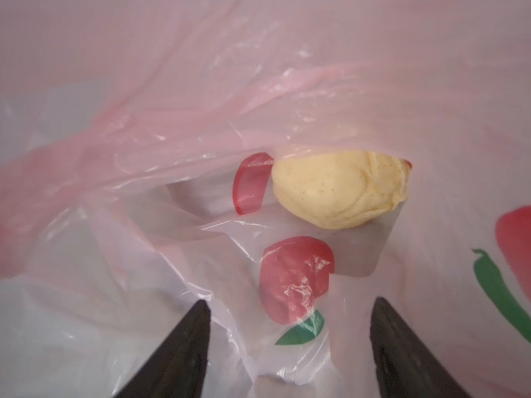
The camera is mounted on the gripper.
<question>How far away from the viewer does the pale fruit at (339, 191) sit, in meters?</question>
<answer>0.16 meters.</answer>
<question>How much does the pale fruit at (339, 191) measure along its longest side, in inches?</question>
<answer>3 inches.</answer>
